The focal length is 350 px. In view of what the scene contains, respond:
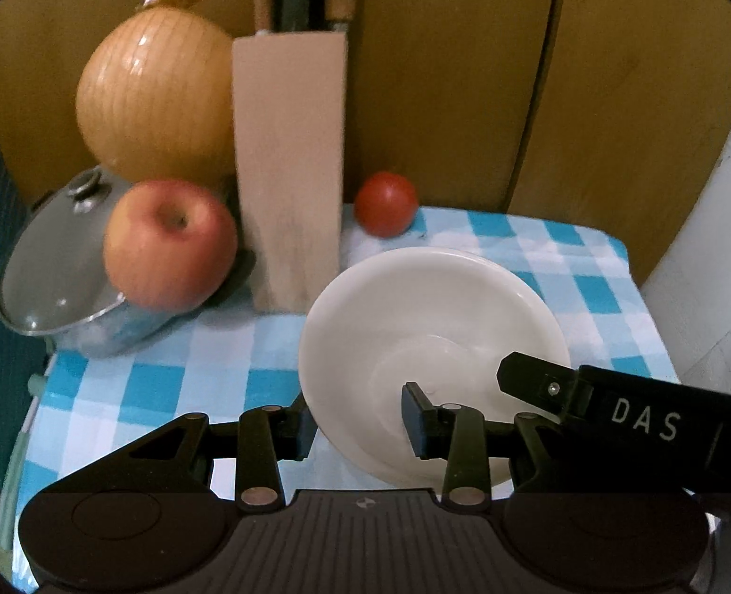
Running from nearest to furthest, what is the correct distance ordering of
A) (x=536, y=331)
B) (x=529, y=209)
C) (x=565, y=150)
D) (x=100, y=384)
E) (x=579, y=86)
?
(x=536, y=331)
(x=100, y=384)
(x=579, y=86)
(x=565, y=150)
(x=529, y=209)

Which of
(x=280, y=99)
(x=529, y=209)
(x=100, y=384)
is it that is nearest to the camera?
(x=280, y=99)

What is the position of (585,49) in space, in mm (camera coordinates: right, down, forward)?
(224, -257, 240)

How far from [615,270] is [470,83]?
284 millimetres

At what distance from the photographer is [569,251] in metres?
0.38

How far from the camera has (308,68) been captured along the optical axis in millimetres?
178

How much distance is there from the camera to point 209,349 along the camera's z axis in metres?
0.27

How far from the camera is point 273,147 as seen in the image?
0.21 m

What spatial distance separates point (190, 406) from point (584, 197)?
49.2 cm

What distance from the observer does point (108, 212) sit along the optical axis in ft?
0.77

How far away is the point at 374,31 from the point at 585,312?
343 mm

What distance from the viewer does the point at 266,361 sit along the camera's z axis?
26.2 cm

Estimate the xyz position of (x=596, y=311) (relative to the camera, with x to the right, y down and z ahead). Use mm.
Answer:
(246, 13, 317)

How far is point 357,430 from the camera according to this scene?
0.437 ft

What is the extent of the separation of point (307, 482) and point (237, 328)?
139 millimetres

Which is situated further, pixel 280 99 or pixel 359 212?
pixel 359 212

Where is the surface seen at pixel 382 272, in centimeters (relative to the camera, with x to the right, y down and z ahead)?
(0.8, -1.1, 15.5)

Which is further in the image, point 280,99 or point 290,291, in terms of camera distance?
point 290,291

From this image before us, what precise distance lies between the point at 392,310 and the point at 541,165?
31.8 cm

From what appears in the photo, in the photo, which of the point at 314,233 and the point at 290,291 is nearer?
the point at 314,233

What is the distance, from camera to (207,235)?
6.66 inches

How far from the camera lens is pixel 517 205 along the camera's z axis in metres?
0.40

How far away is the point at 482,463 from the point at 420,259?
0.10 metres
